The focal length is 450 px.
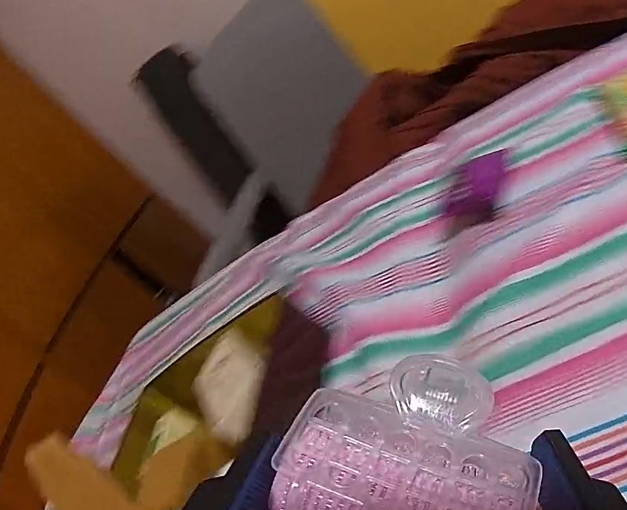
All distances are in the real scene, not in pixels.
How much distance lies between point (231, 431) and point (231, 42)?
995 mm

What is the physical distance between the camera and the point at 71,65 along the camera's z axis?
1.298 meters

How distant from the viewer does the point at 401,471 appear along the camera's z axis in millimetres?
92

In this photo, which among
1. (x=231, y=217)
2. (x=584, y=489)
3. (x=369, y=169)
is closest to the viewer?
(x=584, y=489)

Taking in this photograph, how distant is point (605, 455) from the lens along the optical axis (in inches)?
5.21

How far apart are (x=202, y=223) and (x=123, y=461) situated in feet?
4.217

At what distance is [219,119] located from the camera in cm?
112.3

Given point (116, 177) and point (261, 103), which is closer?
point (261, 103)

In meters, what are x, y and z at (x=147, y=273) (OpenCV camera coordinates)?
(-0.511, 0.043, 1.322)

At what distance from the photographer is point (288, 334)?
0.301m

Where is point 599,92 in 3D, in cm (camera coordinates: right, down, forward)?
(20.9, -13.4, 28.0)

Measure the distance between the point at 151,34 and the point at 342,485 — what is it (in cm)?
145.1

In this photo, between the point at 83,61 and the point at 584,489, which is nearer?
the point at 584,489

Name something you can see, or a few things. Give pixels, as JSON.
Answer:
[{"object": "clear clip", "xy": [408, 500]}]

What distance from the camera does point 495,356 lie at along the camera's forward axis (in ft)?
0.690

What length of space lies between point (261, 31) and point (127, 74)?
1.931ft

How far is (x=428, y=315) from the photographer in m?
0.276

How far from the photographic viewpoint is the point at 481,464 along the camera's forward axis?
91 millimetres
